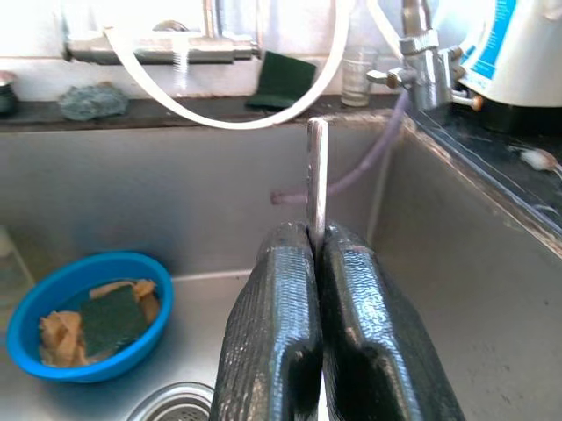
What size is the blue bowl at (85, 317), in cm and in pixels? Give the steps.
Real size ≈ 15.9 cm
Edge pixels: (11, 317), (168, 317)
Size in the image = 168 - 11 = 157 px
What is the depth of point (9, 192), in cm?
37.1
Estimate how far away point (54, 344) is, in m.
0.37
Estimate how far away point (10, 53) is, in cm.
35.6
